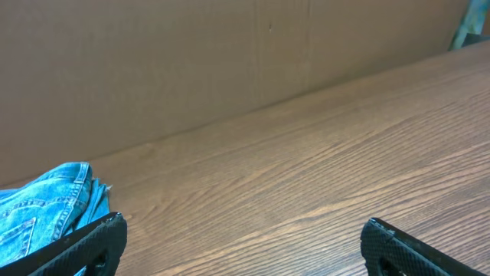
<question>Need the left-right offset of the gaping pocket near x=14, y=238 wrt the fingertips. Answer in a sentence.</question>
<answer>It's 29.3 cm to the left.</answer>
<question>Need the left-right offset of the denim near x=60, y=202 wrt the fingertips. Answer in a sentence.</question>
<answer>It's 25.7 cm to the left.</answer>
<question>Gripper-frame vertical error to the gaping pocket near x=14, y=238? Tell me briefly.</question>
<answer>17.9 cm down in the tool frame.</answer>
<question>The denim near x=60, y=202 — how far ahead of the fingertips along the approach axis? Tell me briefly.</question>
<answer>19.6 cm from the fingertips.</answer>
